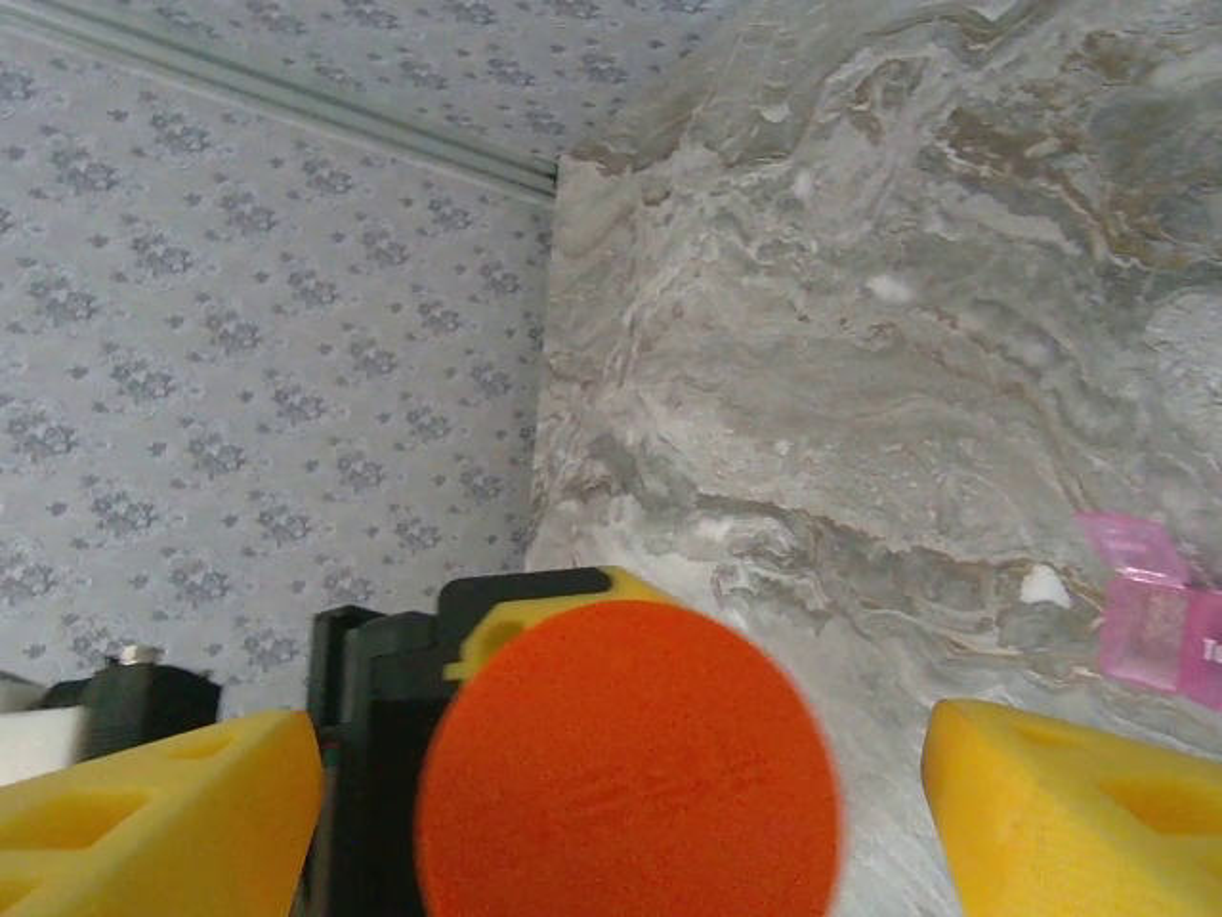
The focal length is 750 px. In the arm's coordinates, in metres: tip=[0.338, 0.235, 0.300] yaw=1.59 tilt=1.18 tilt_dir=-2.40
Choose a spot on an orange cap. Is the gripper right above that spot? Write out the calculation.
Orange cap: pixel (631, 765)
Spot straight below the gripper: (622, 741)
Offset right in the image ≈ -0.001 m
Offset up in the image ≈ -0.003 m
Image right, in the arm's axes = (cos(yaw), sin(yaw)) = (cos(1.59), sin(1.59)) = (-0.019, 1.000)
Image up, in the arm's axes = (-sin(yaw), cos(yaw)) = (-1.000, -0.019)
Move = offset right × image right + offset up × image up = -0.001 × (-0.019, 1.000) + (-0.003) × (-1.000, -0.019) = (0.003, -0.001) m
Target = tip + move = (0.338, 0.235) + (0.003, -0.001) = (0.341, 0.234) m
Length of the move = √(0.003² + (-0.001)²) = 0.003 m
Lined up (within 0.02 m)? 0.003 < 0.02, so yes
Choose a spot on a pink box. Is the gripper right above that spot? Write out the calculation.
Pink box: pixel (1159, 635)
Spot straight below the gripper: (622, 741)
Offset right in the image ≈ -0.047 m, ignoring height (the point only appears right of the landing spot because of the viewpoint)
Offset up in the image ≈ 0.026 m
Image right, in the arm's axes = (cos(yaw), sin(yaw)) = (cos(1.59), sin(1.59)) = (-0.019, 1.000)
Image up, in the arm's axes = (-sin(yaw), cos(yaw)) = (-1.000, -0.019)
Move = offset right × image right + offset up × image up = -0.047 × (-0.019, 1.000) + 0.026 × (-1.000, -0.019) = (-0.025, -0.047) m
Target = tip + move = (0.338, 0.235) + (-0.025, -0.047) = (0.313, 0.188) m
Length of the move = √((-0.025)² + (-0.047)²) = 0.053 m
Lined up (within 0.02 m)? 0.053 ≥ 0.02, so no
